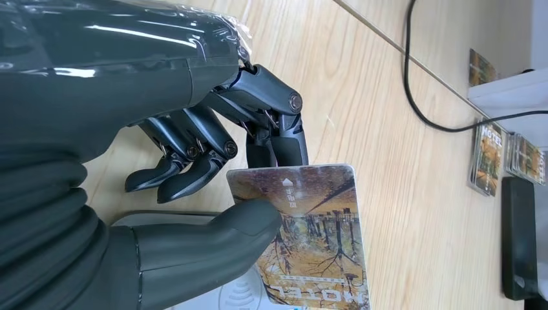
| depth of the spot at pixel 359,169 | 24.2 cm. |
